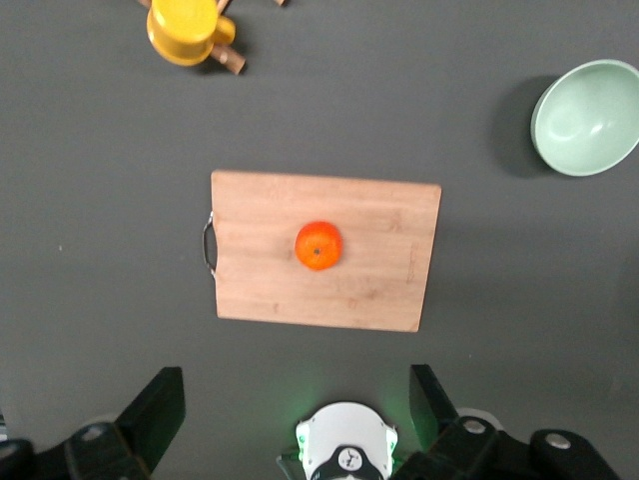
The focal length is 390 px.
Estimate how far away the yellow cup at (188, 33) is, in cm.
44.4
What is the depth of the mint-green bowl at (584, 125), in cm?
47.8
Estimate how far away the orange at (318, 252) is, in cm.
56.1
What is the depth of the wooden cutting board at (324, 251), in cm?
59.7
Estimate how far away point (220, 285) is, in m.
0.620
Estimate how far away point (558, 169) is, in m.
0.492
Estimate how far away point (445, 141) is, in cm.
54.0
